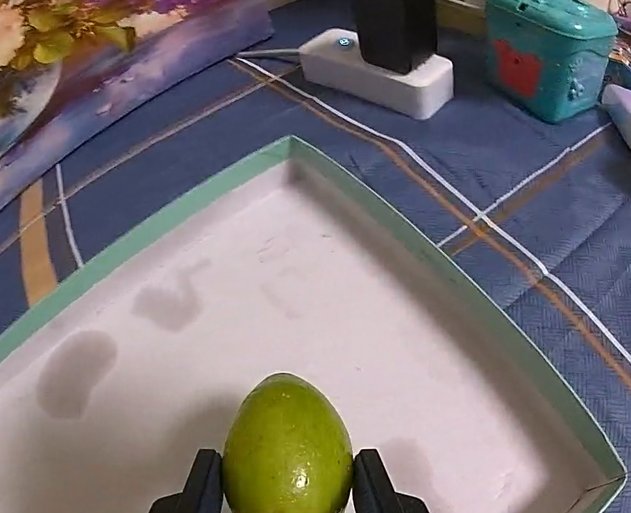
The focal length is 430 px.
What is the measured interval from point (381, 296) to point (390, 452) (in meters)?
0.07

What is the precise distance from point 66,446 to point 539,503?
22.8 cm

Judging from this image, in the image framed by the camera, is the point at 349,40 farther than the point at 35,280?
Yes

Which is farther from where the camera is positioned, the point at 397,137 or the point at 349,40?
the point at 349,40

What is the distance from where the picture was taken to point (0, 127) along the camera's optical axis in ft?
1.00

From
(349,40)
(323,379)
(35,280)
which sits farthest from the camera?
(349,40)

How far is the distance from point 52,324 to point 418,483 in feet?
0.70

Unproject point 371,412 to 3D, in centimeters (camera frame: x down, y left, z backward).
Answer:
(6.4, -2.4, -16.7)

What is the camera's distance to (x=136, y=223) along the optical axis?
261 millimetres

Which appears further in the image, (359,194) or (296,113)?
(296,113)

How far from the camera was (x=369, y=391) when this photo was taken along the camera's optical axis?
0.17m

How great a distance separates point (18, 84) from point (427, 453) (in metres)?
0.42

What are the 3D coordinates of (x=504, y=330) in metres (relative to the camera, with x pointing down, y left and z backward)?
(0.026, -0.075, -0.155)

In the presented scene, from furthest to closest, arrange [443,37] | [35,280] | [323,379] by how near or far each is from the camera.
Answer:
[443,37]
[35,280]
[323,379]

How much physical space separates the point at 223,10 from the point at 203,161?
0.20 metres

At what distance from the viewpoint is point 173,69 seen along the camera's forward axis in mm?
373

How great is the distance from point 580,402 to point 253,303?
15.6 cm

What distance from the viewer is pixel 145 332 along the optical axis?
0.21 metres

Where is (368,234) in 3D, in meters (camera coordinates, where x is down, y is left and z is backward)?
(-0.012, -0.027, -0.218)

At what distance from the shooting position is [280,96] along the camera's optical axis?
32.9 centimetres

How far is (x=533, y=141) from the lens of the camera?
9.88 inches

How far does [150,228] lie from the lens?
223mm

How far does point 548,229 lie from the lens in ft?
0.69
